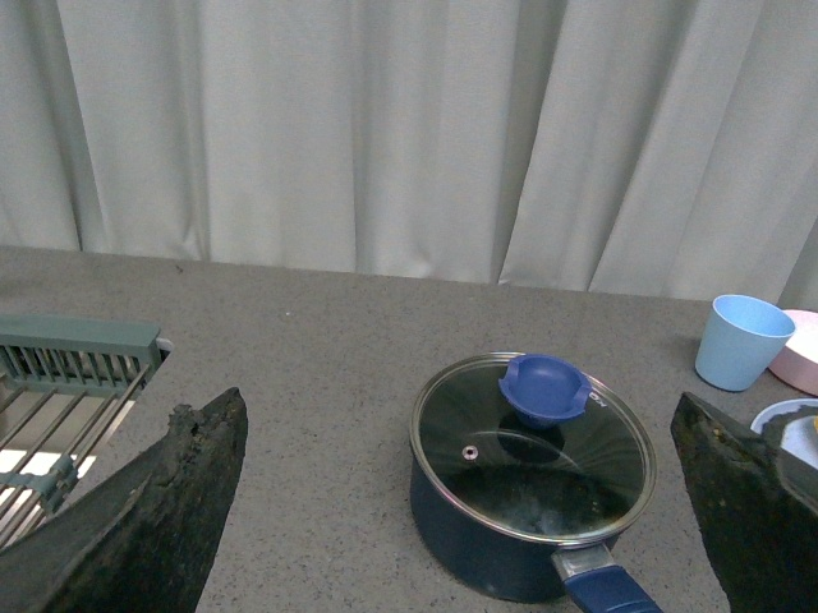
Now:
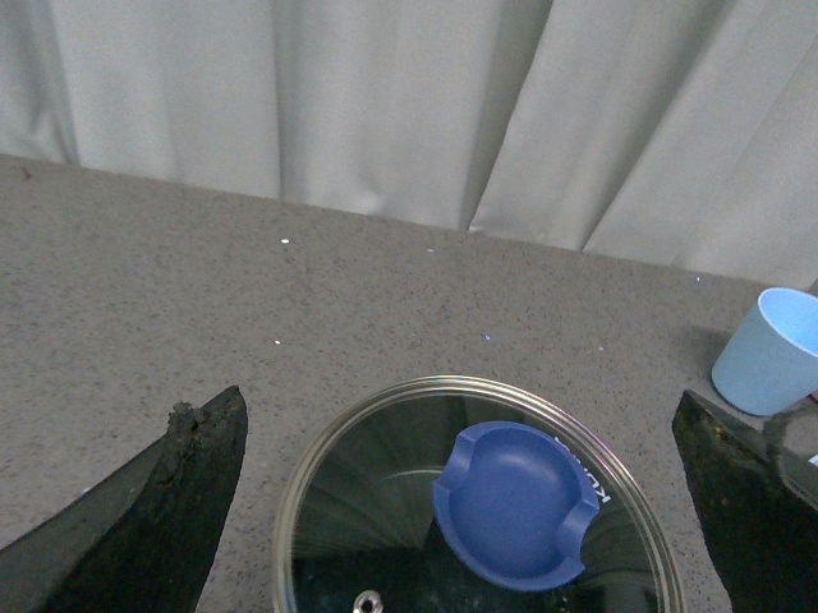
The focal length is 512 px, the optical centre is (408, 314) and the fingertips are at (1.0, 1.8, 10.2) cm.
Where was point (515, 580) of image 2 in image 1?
[551, 415]
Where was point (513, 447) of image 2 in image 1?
[540, 366]
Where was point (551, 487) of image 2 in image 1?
[564, 382]
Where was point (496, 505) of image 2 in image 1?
[535, 393]
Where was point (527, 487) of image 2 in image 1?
[551, 385]
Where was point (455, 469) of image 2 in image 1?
[510, 375]
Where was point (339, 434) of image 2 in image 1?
[438, 386]
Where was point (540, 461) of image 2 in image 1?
[556, 371]
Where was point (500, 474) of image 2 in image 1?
[535, 380]
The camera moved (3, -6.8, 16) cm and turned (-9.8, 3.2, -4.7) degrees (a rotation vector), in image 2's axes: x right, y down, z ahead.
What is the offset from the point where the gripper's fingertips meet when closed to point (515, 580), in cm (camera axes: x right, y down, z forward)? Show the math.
Same point in image 1: (551, 415)
Lens distortion: small
With the camera's turn undone = (551, 415) rotated by (9.8, -3.2, 4.7) degrees = (513, 335)
Shift in y = 335 - 580 = -245 px
Pixels from centre = 335 - 314 = 21 px
Depth = (focal length * move down - pixels from centre * move ahead) / shift = (512 * (-6.8) - 21 * 16) / (-245) = (-3481.6 - 336) / (-245) = -3817.6 / (-245) = 15.6 cm
Right of the camera = (x - centre x) * depth / focal length = (515 - 408) * 15.6 / 512 = 3.3 cm
Down from the camera = (y - centre y) * depth / focal length = (580 - 314) * 15.6 / 512 = 8.1 cm
From the fingertips = (right, down, depth) - fingertips = (3.3, 8.1, 15.6) - (1.0, 1.8, 10.2) = (2.3, 6.3, 5.4) cm
Between the fingers? no
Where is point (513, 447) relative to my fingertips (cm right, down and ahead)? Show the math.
Same point in image 1: (540, 366)
Lens distortion: small
With the camera's turn undone = (540, 366) rotated by (9.8, -3.2, 4.7) degrees = (508, 287)
Shift in y = 287 - 447 = -160 px
Pixels from centre = 287 - 314 = -27 px
Depth = (focal length * move down - pixels from centre * move ahead) / shift = (512 * (-6.8) - (-27) * 16) / (-160) = (-3481.6 - (-432)) / (-160) = -3049.6 / (-160) = 19.1 cm
Right of the camera = (x - centre x) * depth / focal length = (513 - 408) * 19.1 / 512 = 3.9 cm
Down from the camera = (y - centre y) * depth / focal length = (447 - 314) * 19.1 / 512 = 5.0 cm
From the fingertips = (right, down, depth) - fingertips = (3.9, 5.0, 19.1) - (1.0, 1.8, 10.2) = (2.9, 3.2, 8.9) cm
Between the fingers? no
